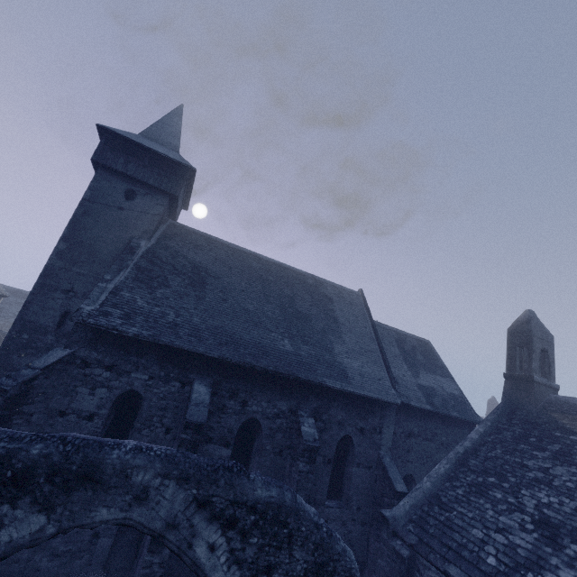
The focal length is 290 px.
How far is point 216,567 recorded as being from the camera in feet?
19.1

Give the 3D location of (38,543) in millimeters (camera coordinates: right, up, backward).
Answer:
(-4438, -4518, -5117)

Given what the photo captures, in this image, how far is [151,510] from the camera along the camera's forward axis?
18.6ft

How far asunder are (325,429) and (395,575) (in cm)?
485

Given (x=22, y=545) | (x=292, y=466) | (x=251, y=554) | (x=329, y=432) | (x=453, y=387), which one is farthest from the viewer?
(x=453, y=387)

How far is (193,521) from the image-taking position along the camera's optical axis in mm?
5855

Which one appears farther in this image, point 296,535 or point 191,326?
point 191,326

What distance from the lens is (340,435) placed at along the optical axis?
1219 centimetres

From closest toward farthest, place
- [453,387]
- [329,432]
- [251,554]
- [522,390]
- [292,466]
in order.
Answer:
[251,554] < [292,466] < [329,432] < [522,390] < [453,387]

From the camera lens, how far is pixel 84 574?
27.0 ft

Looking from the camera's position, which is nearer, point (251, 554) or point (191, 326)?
point (251, 554)

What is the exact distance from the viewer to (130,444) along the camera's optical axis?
619 cm

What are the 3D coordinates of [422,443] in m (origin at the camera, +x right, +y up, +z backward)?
(6.58, -7.60, -14.18)

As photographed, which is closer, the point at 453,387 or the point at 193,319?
the point at 193,319

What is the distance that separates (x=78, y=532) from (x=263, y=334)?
828 centimetres

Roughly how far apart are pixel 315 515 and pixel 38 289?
40.4ft

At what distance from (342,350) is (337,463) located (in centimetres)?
485

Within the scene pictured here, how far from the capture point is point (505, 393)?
45.2ft

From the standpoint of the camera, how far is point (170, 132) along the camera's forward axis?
51.2ft

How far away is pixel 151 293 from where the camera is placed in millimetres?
11250

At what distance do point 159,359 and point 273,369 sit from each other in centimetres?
413

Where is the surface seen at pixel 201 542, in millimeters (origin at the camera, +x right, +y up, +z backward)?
(-1756, -5123, -5824)

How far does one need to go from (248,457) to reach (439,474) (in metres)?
7.62
